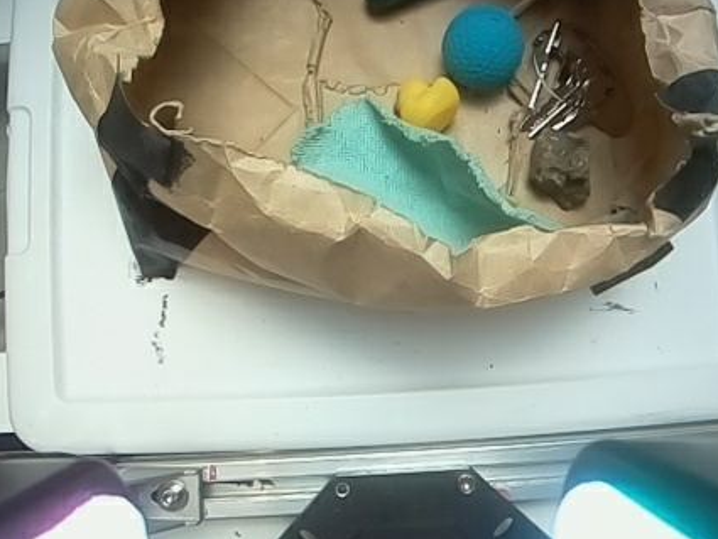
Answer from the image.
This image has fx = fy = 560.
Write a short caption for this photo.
Assorted objects in an open paper bag
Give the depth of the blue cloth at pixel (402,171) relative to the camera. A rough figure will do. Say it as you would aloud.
Thirty centimetres
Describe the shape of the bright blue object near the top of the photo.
It is round, like a ball.
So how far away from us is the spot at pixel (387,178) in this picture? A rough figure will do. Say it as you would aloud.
Thirty centimetres
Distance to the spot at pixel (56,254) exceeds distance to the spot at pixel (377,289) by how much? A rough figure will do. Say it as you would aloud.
Ten centimetres
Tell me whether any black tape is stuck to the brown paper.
Yes, there is.
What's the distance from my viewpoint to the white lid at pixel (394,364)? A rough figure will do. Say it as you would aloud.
Twenty-nine centimetres
